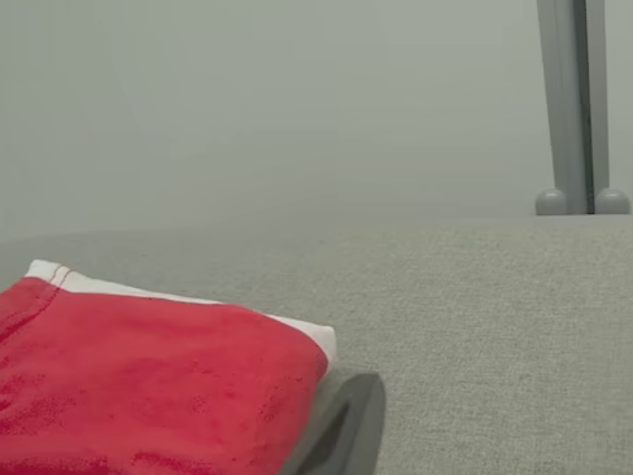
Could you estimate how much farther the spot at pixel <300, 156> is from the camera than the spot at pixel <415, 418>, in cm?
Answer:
61.6 centimetres.
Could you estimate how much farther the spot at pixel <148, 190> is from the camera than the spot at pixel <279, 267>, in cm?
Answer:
58.3 centimetres.
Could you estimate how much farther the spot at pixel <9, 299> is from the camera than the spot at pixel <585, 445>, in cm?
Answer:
9.5 centimetres.
